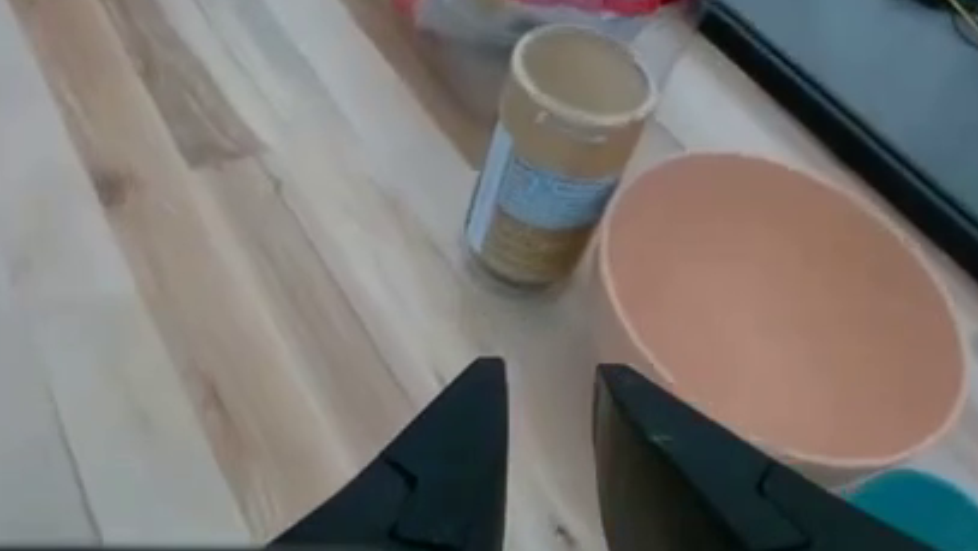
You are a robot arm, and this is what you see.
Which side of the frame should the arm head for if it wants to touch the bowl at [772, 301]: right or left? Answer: right
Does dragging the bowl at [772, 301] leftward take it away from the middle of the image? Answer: no
